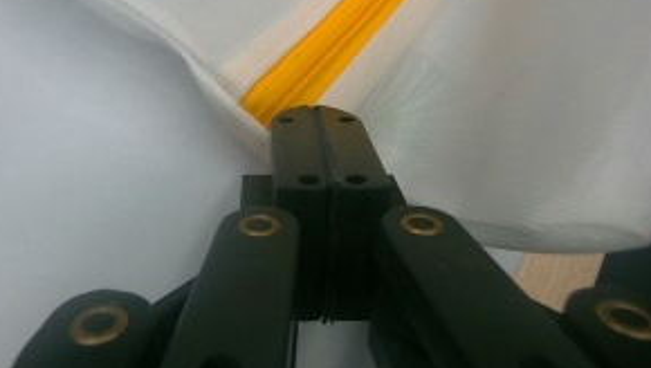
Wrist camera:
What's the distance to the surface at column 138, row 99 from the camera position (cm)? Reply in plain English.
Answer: From the lens, the surface at column 138, row 99 is about 12.3 cm away.
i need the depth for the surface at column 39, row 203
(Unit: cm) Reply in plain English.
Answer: Measured from the camera, the surface at column 39, row 203 is 10.9 cm away.
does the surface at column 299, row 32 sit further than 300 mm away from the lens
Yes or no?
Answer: No.
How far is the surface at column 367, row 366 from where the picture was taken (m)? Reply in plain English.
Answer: The surface at column 367, row 366 sits 0.100 m from the camera.
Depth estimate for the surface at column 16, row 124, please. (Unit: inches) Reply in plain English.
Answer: The z-distance from the camera to the surface at column 16, row 124 is 4.6 in.
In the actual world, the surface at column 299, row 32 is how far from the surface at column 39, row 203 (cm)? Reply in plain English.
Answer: The Euclidean distance from the surface at column 299, row 32 to the surface at column 39, row 203 measures 7.8 cm.
